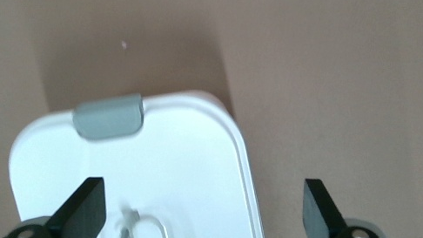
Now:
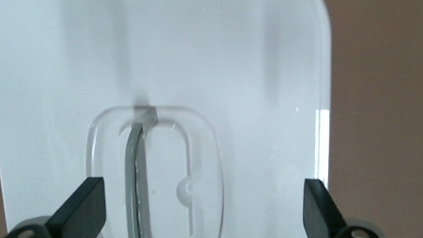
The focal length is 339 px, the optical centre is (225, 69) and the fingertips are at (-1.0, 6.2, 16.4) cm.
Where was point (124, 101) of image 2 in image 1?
[114, 208]
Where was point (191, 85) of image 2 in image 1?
[157, 193]
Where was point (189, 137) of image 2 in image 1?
[163, 225]
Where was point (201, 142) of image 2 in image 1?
[172, 228]
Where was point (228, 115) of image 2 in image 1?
[186, 208]
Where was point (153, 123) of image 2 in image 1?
[137, 220]
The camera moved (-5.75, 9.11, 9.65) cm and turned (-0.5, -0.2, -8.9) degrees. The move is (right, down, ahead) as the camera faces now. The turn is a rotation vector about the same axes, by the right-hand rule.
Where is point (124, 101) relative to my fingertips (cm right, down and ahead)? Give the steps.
In image 1: (114, 208)
Lens distortion: small
Corrected for the turn = (114, 208) rotated by (0.5, 0.2, 8.9) degrees = (96, 186)
Shift in y = 186 - 101 = 85 px
Pixels from centre = 186 - 69 = 117 px
Depth = (focal length · move down - pixels from centre · move ahead) / shift = (339 · 9.11 - 117 · 9.65) / 85 = (3088.29 - 1129.05) / 85 = 1959.24 / 85 = 23.0 cm
Right of the camera = (x - centre x) · depth / focal length = (124 - 225) · 23.0 / 339 = -6.9 cm
Down from the camera = (y - centre y) · depth / focal length = (101 - 69) · 23.0 / 339 = 2.2 cm
From the fingertips = (right, down, depth) - fingertips = (-6.9, 2.2, 23.0) - (-1.0, 6.2, 16.4) = (-5.9, -4.0, 6.6) cm
Is that point where the fingertips would close? no
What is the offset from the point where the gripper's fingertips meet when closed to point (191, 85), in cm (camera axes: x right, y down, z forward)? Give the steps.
In image 1: (157, 193)
Lens distortion: small
Corrected for the turn = (157, 193) rotated by (0.5, 0.2, 8.9) degrees = (140, 178)
Shift in y = 178 - 85 = 93 px
Pixels from centre = 178 - 69 = 109 px
Depth = (focal length · move down - pixels from centre · move ahead) / shift = (339 · 9.11 - 109 · 9.65) / 93 = (3088.29 - 1051.85) / 93 = 2036.44 / 93 = 21.9 cm
Right of the camera = (x - centre x) · depth / focal length = (191 - 225) · 21.9 / 339 = -2.2 cm
Down from the camera = (y - centre y) · depth / focal length = (85 - 69) · 21.9 / 339 = 1.0 cm
From the fingertips = (right, down, depth) - fingertips = (-2.2, 1.0, 21.9) - (-1.0, 6.2, 16.4) = (-1.2, -5.2, 5.5) cm
Is that point where the fingertips would close? no
